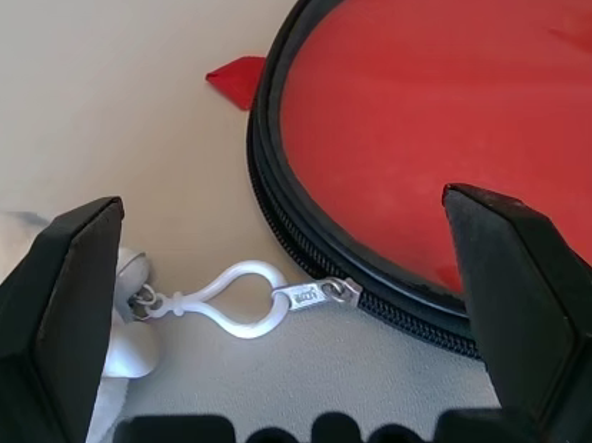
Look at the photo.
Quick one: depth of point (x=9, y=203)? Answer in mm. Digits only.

219

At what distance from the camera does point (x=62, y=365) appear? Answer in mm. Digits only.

86

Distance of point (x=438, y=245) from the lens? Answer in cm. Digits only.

19.0

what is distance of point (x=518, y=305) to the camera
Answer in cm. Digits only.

9.9

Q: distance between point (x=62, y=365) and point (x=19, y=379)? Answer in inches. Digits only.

0.4

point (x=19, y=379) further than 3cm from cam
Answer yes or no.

Yes

